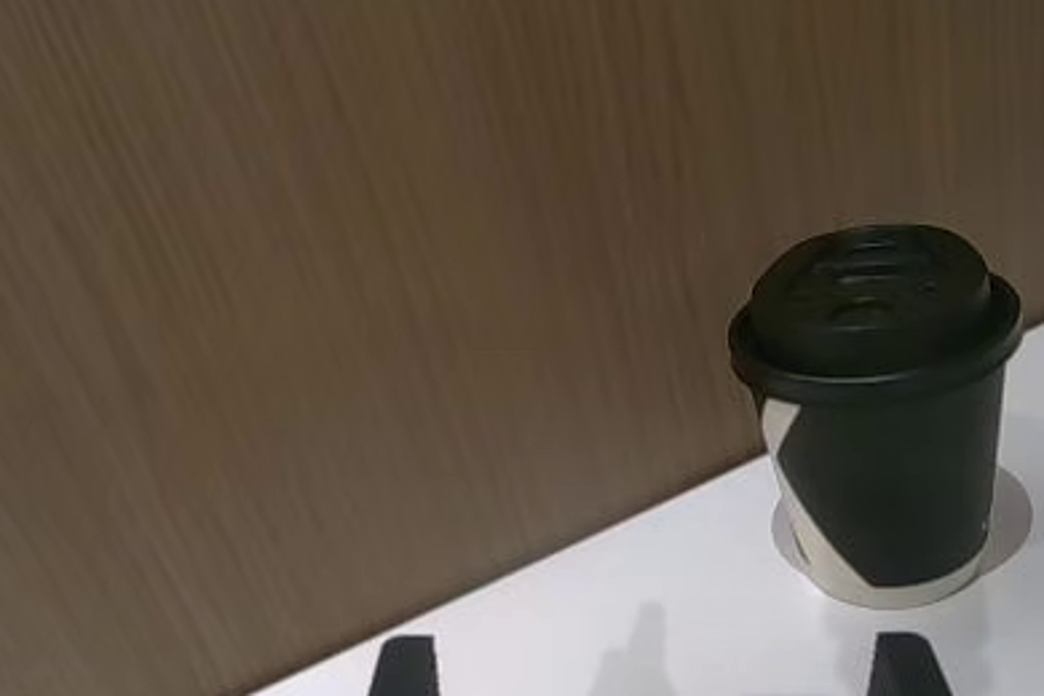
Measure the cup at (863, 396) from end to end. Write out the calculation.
True size ≈ 12.5 cm
Edges: (831, 594), (892, 225)
Size in pixels = √((892 − 831)² + (594 − 225)²) = 374 px
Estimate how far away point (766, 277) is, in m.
0.34
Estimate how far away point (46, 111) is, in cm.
29.4
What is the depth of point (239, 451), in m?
0.36
